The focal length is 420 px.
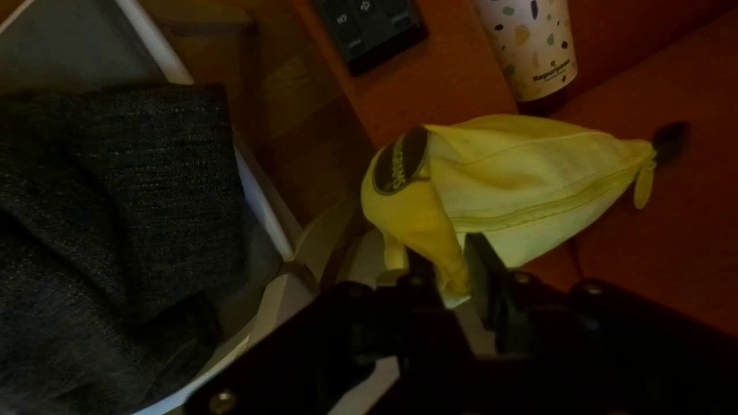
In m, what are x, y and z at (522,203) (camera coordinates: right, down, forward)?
(0.067, -0.003, 0.186)

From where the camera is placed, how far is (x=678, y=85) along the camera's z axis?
0.327 m

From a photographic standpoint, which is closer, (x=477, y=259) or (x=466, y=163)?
(x=477, y=259)

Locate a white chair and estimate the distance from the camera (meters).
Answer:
[263, 198], 0.505 meters

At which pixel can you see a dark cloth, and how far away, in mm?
(115,201), 390 mm

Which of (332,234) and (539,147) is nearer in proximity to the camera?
(539,147)

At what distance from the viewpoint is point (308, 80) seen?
2.964 ft

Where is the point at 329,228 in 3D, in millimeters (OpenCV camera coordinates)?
(-67, 30, 686)

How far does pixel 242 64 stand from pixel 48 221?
2.171 ft

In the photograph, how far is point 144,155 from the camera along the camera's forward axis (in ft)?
1.316

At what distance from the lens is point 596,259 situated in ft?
0.851

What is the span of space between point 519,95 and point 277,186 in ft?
2.318

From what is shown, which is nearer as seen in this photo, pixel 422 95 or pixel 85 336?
pixel 422 95

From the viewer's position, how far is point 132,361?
1.293 ft

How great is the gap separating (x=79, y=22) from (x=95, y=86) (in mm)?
62

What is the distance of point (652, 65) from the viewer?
376mm

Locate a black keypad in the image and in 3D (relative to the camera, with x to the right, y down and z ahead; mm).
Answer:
(375, 29), at (2, -88, 205)

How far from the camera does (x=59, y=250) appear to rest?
1.100ft

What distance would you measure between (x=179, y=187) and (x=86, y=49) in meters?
0.174

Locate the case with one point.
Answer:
[536,178]

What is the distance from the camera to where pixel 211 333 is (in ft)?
1.619
